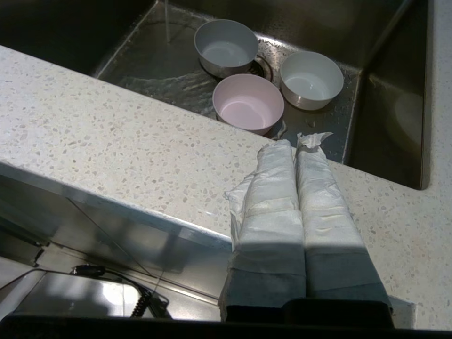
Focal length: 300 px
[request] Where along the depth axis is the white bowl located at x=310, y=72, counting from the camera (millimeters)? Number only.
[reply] 609
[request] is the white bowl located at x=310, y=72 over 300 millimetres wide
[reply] no
